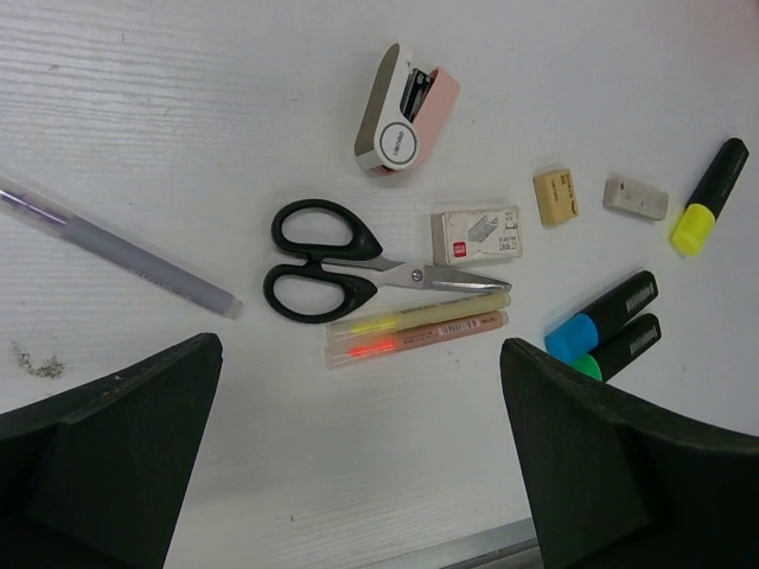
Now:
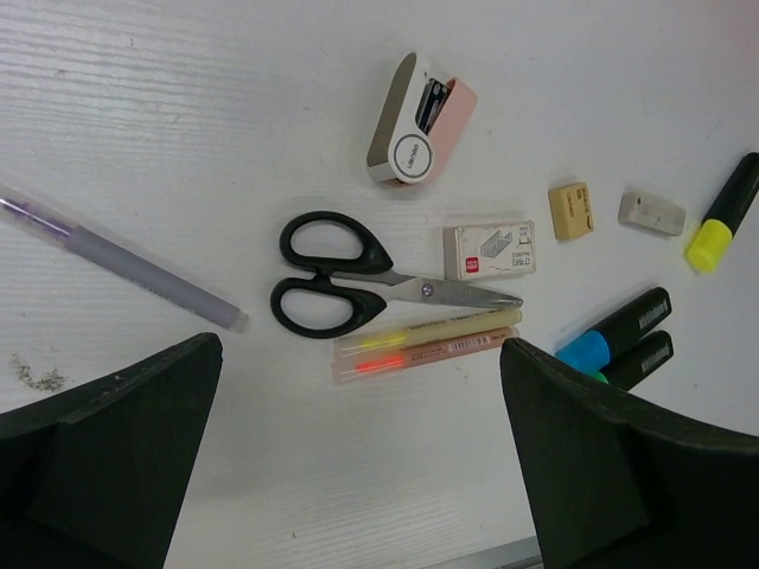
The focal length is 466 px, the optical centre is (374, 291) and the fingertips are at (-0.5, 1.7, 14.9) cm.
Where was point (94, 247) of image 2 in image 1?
[90, 236]
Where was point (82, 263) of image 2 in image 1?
[79, 252]
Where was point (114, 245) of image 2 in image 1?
[111, 234]
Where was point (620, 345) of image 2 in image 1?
[608, 328]
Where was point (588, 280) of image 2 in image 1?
[575, 264]
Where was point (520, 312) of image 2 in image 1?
[508, 296]
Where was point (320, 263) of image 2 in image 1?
[311, 250]
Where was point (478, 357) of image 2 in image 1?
[469, 340]
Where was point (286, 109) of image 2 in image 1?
[274, 101]
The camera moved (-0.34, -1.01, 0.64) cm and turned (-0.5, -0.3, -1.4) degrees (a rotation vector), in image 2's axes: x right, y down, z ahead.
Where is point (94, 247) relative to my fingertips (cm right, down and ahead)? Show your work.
Same point in image 1: (90, 236)
Lens distortion: small
Without the rotation = (90, 236) rotated by (0.5, 0.3, 1.4) degrees = (94, 225)
Disparity in y = 225 - 247 = -22 px
Pixels from centre = 225 - 291 = -66 px
Depth = (focal length * move down - pixels from centre * move ahead) / disparity = (466 * (-1.01) - (-66) * 0.64) / (-22) = (-470.66 - (-42.24)) / (-22) = -428.42 / (-22) = 19.5 cm
Right of the camera ≈ -11.9 cm
Down from the camera ≈ -1.9 cm
Offset = (right, down, depth) - fingertips = (-11.9, -1.9, 19.5) - (-0.5, 1.7, 14.9) = (-11.4, -3.6, 4.6) cm
Would the fingertips close on that exact spot? no
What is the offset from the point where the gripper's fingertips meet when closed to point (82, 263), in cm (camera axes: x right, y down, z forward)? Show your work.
Same point in image 1: (79, 252)
Lens distortion: small
Without the rotation = (79, 252) rotated by (0.5, 0.3, 1.4) degrees = (83, 241)
Disparity in y = 241 - 263 = -22 px
Pixels from centre = 241 - 291 = -50 px
Depth = (focal length * move down - pixels from centre * move ahead) / disparity = (466 * (-1.01) - (-50) * 0.64) / (-22) = (-470.66 - (-32)) / (-22) = -438.66 / (-22) = 19.9 cm
Right of the camera ≈ -12.6 cm
Down from the camera ≈ -1.2 cm
Offset = (right, down, depth) - fingertips = (-12.6, -1.2, 19.9) - (-0.5, 1.7, 14.9) = (-12.1, -2.9, 5.0) cm
Would the fingertips close on that exact spot? no
